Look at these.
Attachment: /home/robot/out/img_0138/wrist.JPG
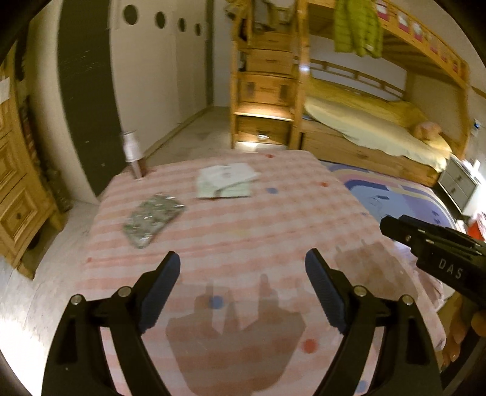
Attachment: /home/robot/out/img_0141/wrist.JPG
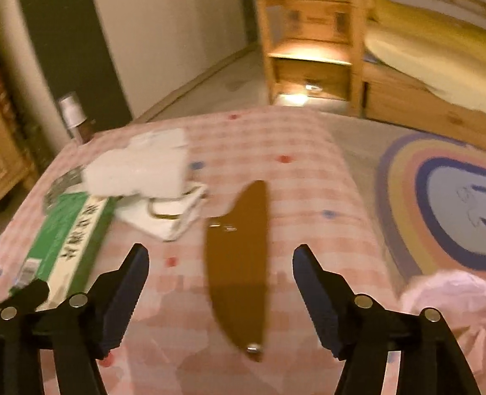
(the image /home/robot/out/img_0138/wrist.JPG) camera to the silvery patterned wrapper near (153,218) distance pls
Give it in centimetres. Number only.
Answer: 22.4
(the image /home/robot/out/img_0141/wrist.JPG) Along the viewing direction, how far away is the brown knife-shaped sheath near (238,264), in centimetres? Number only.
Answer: 18.6
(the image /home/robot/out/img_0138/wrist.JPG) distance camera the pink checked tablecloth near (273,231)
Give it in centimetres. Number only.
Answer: 22.9
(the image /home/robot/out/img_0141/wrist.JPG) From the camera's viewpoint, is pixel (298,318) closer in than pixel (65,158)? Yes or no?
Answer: yes
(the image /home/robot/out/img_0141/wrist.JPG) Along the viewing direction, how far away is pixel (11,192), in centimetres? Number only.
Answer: 100.0
